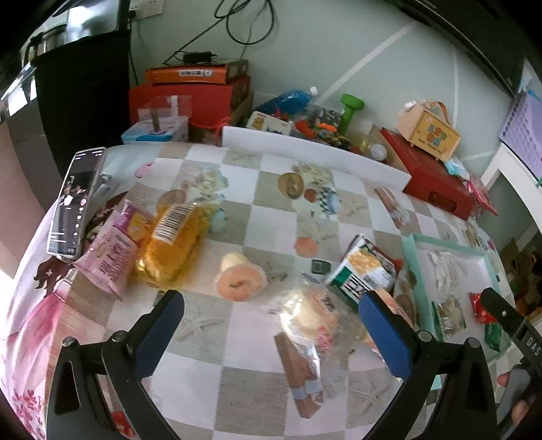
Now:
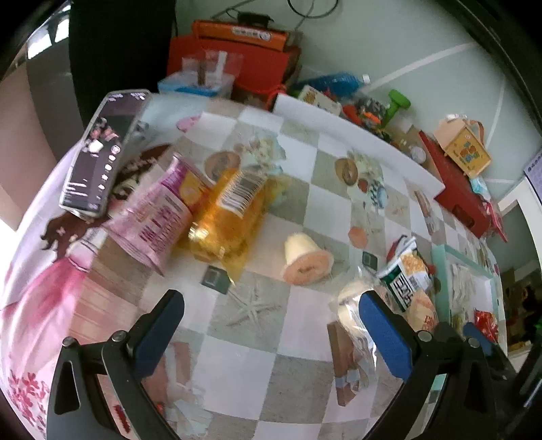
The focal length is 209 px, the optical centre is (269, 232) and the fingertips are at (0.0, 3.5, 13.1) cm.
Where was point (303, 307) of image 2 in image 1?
[247, 320]
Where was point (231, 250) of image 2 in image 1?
[167, 274]
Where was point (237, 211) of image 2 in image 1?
[167, 239]
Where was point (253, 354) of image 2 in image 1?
[200, 366]
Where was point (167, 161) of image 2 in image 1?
[121, 207]
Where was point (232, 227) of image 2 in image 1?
[166, 254]
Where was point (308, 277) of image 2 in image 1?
[245, 291]
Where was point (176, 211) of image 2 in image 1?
[125, 246]
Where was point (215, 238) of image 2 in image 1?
[152, 265]
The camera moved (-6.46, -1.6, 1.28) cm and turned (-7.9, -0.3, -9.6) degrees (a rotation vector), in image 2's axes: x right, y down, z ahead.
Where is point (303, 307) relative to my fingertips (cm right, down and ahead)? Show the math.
Match in image 1: (247, 320)
Lens distortion: too large to triangulate
Depth ≈ 18.3 cm
Right of the camera ≈ 3.2 cm
Down from the camera ≈ 6.9 cm
Offset = (right, down, depth) − fingertips = (3.2, 6.9, 18.3) − (0.0, 3.5, 13.1) = (3.2, 3.4, 5.2) cm
Between the fingers? no
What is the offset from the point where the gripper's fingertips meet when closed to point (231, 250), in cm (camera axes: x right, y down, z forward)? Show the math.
Match in image 1: (167, 274)
Lens distortion: too large to triangulate
Depth ≈ 16.1 cm
Right of the camera = (x − centre x) × depth ÷ focal length = (231 − 269) × 16.1 ÷ 209 = -2.9 cm
Down from the camera = (y − centre y) × depth ÷ focal length = (250 − 232) × 16.1 ÷ 209 = 1.4 cm
Offset = (right, down, depth) − fingertips = (-2.9, 1.4, 16.1) − (0.0, 3.5, 13.1) = (-2.9, -2.1, 3.0) cm
Between the fingers? no
